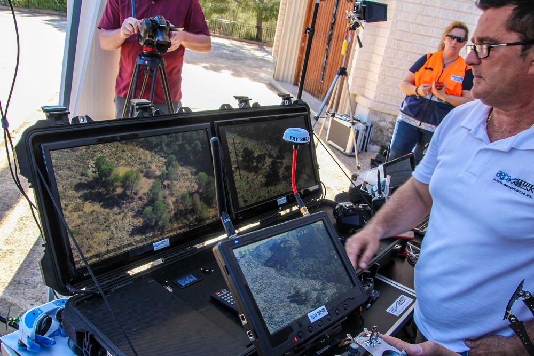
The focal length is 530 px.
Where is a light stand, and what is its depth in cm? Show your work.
Pixel: (337, 85)
Opposite edges: (348, 11), (356, 169)
Apparent span = √((356 − 348)² + (169 − 11)²) = 158 px
Real span ≈ 137.8 cm
Depth = focal length × real span ÷ apparent span = 530 × 137.8 ÷ 158 = 462.2 cm
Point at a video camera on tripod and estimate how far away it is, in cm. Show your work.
Pixel: (155, 34)
Opposite edges: (144, 53), (164, 17)
Apparent span = √((164 − 144)² + (53 − 17)²) = 41 px
Real span ≈ 18.0 cm
Depth = focal length × real span ÷ apparent span = 530 × 18.0 ÷ 41 = 232.7 cm
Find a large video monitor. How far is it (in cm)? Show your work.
Pixel: (132, 191)
Opposite edges: (63, 210), (212, 170)
Apparent span = √((212 − 63)² + (210 − 170)²) = 154 px
Real span ≈ 47.4 cm
Depth = focal length × real span ÷ apparent span = 530 × 47.4 ÷ 154 = 163.1 cm
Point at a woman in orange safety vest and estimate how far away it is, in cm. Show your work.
Pixel: (432, 93)
Opposite edges: (392, 159), (465, 25)
Apparent span = √((465 − 392)² + (159 − 25)²) = 153 px
Real span ≈ 108.4 cm
Depth = focal length × real span ÷ apparent span = 530 × 108.4 ÷ 153 = 375.5 cm
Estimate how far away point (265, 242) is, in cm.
146.5
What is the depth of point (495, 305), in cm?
155.8
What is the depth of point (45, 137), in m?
1.465
